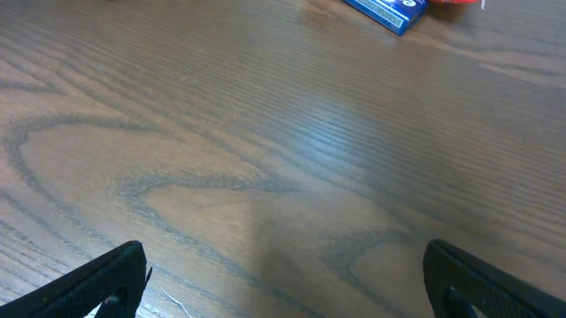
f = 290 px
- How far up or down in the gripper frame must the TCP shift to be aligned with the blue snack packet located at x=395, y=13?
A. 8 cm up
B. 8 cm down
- A.
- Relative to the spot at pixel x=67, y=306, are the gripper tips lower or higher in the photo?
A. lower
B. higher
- B.
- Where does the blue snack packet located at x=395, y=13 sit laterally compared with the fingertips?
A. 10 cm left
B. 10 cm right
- B.
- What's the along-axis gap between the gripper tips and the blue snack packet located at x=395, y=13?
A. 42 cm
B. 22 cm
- B.
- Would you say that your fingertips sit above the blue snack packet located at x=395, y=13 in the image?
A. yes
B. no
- B.
